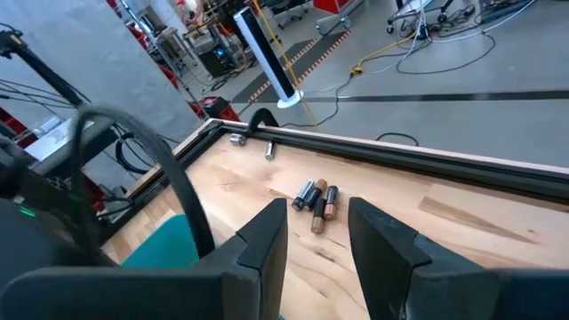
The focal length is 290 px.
Question: From the camera, how far is point (123,88)?
a) 6.2 ft
b) 3.0 ft
c) 13.1 ft
Answer: a)

Question: From the camera, how far is point (540,149)?
a) 6.2 ft
b) 2.5 ft
c) 3.9 ft
Answer: c)

Question: From the camera, how far is point (523,116)?
a) 8.5 ft
b) 4.5 ft
Answer: b)

Question: From the camera, how far is point (160,115)?
a) 6.9 ft
b) 3.4 ft
Answer: a)

Question: From the camera, how far is point (452,117)?
a) 2.6 ft
b) 20.3 ft
c) 10.3 ft
d) 5.2 ft
Answer: d)

Question: From the camera, how far is point (427,144)?
a) 3.1 ft
b) 5.0 ft
Answer: b)

